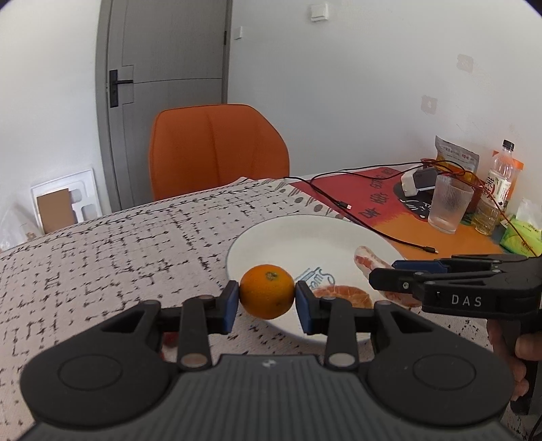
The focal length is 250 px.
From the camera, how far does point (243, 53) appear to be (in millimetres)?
1312

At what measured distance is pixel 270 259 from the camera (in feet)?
0.99

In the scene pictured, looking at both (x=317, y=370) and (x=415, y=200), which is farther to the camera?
(x=415, y=200)

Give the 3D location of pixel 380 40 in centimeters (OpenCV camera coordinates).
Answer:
(40.3, -66.9, 65.8)

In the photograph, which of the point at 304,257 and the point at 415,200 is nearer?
the point at 304,257

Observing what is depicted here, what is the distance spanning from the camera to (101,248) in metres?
0.31

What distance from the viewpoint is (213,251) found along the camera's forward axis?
326mm

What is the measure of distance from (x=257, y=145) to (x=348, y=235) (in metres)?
0.58

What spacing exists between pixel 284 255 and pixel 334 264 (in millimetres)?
64

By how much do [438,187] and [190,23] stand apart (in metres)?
1.67

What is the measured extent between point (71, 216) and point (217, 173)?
1.16 meters

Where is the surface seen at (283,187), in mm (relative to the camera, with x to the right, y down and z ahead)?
(31, -81, 515)

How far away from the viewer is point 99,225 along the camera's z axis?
363mm

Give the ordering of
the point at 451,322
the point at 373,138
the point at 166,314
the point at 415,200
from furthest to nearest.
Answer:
1. the point at 373,138
2. the point at 415,200
3. the point at 451,322
4. the point at 166,314

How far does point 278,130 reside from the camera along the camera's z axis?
1.27 metres

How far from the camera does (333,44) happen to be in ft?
2.69

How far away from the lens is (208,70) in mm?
1418

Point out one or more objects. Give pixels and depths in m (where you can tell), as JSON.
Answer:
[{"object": "black cable", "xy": [342, 205]}, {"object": "bottle", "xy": [496, 190]}, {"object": "orange chair", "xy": [216, 149], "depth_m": 0.771}, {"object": "white plate", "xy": [305, 237], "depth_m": 0.336}, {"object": "glass", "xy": [449, 207]}]
